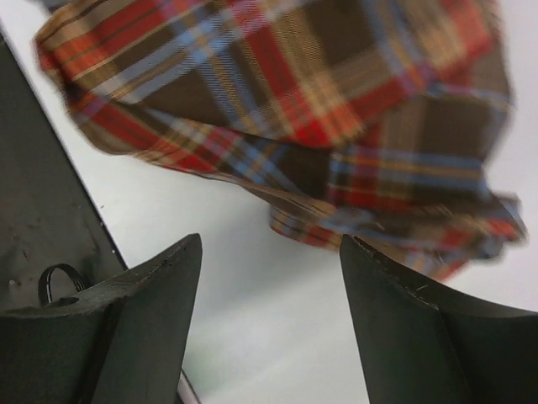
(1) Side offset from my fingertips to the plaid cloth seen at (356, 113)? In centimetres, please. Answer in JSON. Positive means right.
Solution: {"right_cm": 5.7}
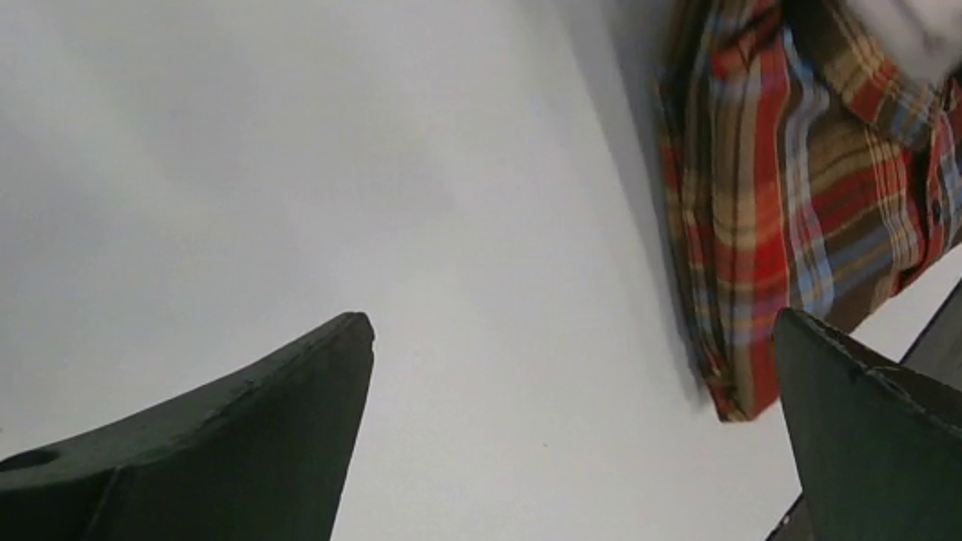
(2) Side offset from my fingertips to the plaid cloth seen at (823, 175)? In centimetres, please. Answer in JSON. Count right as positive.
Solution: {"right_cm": 10.7}
